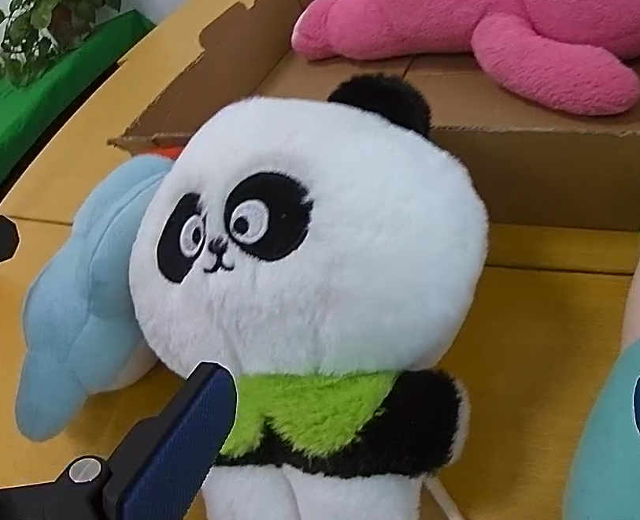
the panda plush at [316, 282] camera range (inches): 6.3
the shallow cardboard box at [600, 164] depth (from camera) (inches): 7.9
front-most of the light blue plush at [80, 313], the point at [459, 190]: point at [459, 190]
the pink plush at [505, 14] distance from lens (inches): 12.6
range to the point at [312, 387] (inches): 6.7
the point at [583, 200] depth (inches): 9.0
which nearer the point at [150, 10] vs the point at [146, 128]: point at [146, 128]
